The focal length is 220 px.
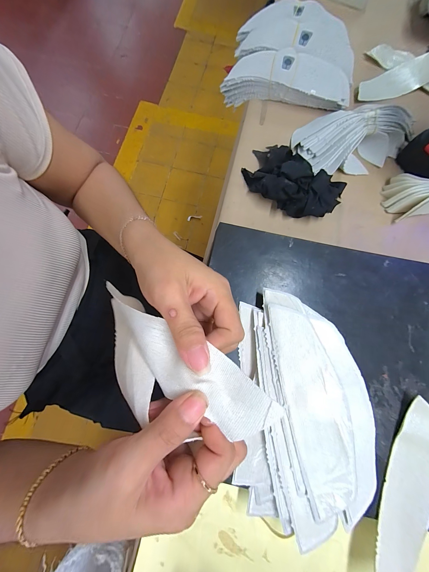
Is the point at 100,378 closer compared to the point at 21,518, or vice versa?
the point at 21,518

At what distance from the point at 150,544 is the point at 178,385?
0.234 meters

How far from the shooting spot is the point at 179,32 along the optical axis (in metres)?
1.352

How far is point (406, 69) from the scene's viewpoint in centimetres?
38.6

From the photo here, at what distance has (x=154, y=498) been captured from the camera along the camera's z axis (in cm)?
13.6

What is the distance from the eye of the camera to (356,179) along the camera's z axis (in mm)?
360

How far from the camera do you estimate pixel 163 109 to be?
4.099 feet

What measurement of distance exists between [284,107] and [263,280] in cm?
33.0

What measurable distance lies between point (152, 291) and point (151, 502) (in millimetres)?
121

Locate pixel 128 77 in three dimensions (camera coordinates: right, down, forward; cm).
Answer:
(-57.4, -139.0, 140.6)

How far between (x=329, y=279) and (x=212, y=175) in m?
1.068

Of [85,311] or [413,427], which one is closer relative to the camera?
[413,427]

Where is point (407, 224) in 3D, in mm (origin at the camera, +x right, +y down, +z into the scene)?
(302, -99, 349)

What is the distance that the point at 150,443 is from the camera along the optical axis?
13.6 cm

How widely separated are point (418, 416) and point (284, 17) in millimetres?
606

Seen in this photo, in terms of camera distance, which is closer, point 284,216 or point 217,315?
point 217,315

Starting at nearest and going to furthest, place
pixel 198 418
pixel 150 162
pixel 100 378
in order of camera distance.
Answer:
pixel 198 418, pixel 100 378, pixel 150 162

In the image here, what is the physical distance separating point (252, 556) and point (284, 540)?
0.039 meters

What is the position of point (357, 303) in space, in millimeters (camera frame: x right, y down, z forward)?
(186, 20, 295)

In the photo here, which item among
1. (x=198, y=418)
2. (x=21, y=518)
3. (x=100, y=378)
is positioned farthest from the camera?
(x=100, y=378)

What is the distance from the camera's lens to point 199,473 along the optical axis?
142 mm

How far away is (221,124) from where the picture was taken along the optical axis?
1.243m

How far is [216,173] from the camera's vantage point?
117.0cm
